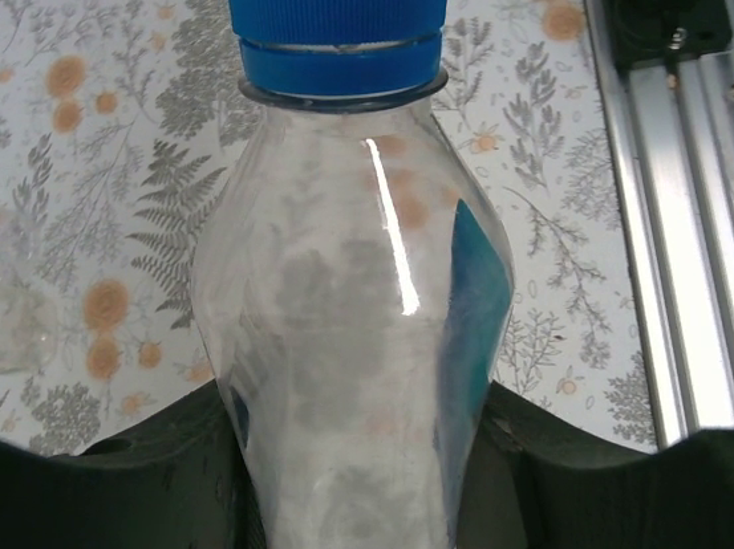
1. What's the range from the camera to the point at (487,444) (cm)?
~8.5 centimetres.
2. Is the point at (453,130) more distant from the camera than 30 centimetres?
Yes.
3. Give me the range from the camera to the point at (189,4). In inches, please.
~17.4 inches.
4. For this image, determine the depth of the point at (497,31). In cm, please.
~38.0 centimetres.
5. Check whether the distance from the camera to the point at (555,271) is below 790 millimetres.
Yes.
